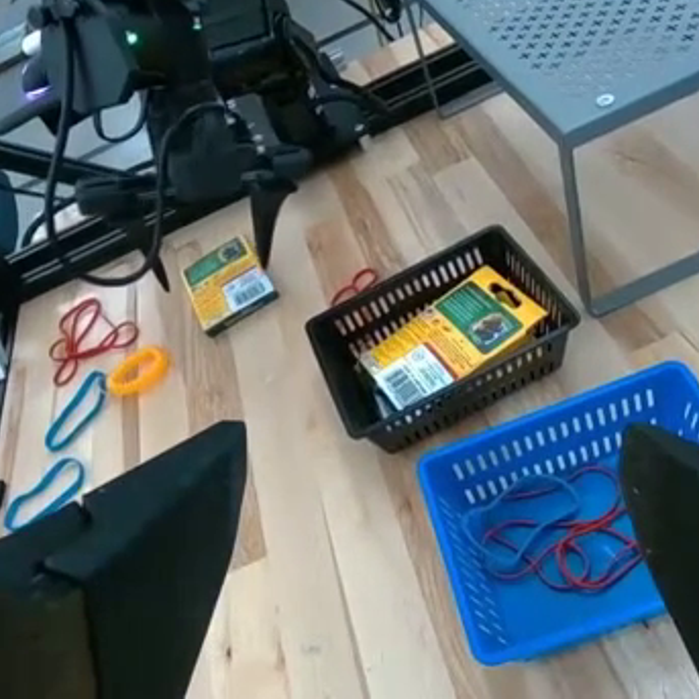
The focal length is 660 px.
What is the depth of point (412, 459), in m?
0.431
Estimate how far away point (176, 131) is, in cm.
46.3
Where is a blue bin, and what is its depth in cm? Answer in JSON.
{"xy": [614, 406], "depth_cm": 36.0}
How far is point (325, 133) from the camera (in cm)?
67.3
